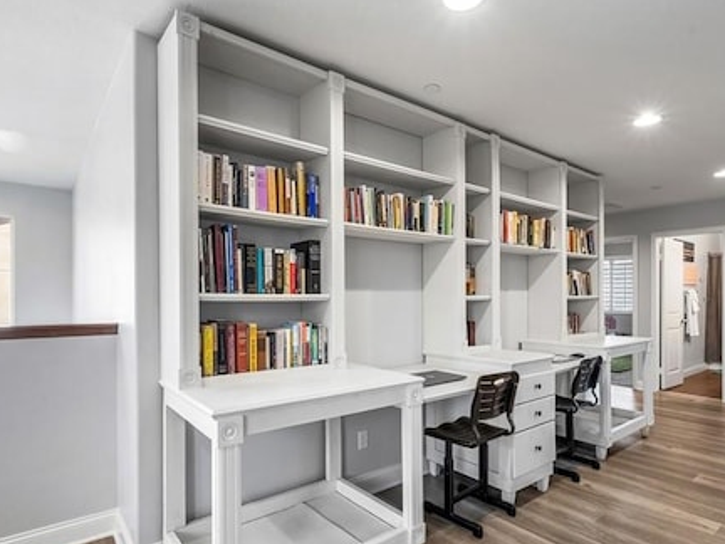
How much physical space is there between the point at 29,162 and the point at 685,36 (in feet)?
15.6

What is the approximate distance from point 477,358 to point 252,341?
4.73 feet

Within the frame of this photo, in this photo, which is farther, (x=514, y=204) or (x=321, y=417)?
(x=514, y=204)

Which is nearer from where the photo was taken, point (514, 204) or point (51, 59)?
point (51, 59)

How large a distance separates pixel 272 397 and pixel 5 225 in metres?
4.47

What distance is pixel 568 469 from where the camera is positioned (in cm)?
309

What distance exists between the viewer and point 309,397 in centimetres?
176

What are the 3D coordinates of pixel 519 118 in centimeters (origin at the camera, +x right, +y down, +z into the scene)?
(106, -102, 305)

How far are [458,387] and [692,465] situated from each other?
211cm

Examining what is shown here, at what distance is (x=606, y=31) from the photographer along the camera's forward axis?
2.05m

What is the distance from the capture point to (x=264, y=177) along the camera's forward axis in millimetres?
2269

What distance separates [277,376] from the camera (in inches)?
85.1

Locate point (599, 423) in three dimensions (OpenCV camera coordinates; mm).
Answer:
(1832, 1174, 3332)

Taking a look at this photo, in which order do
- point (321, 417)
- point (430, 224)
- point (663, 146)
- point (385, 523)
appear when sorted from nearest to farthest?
point (321, 417)
point (385, 523)
point (430, 224)
point (663, 146)

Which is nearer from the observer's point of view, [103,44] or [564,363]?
[103,44]

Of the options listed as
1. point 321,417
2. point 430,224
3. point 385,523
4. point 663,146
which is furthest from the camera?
point 663,146

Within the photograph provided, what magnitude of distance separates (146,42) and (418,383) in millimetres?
2019

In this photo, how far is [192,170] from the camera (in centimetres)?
199

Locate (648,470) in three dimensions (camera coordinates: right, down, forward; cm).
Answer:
(205, 142, 306)

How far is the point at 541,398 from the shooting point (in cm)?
281

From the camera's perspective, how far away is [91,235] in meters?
3.41

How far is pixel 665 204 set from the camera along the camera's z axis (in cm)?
558

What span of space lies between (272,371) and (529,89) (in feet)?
7.02
